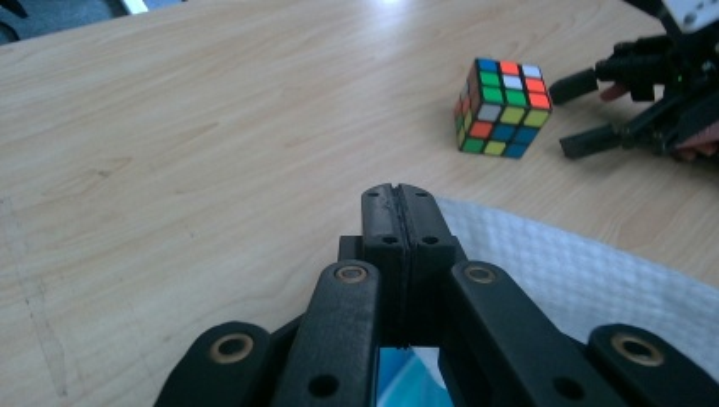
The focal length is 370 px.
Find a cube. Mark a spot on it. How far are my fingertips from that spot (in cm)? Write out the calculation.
Where the fingertips would meet: at (390, 228), depth: about 11.4 cm
Cube: at (502, 107), depth: about 27.8 cm
Forward = object depth - fingertip depth = 27.8 - 11.4 = 16.4 cm
Right of the fingertips: about 9.9 cm
Down from the fingertips: about -8.0 cm
Total distance = sqrt(forward^2 + right^2 + down^2) = sqrt(16.4^2 + 9.9^2 + (-8.0)^2) = 20.8 cm
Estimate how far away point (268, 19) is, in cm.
40.8
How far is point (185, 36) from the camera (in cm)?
37.8
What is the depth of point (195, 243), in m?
0.252
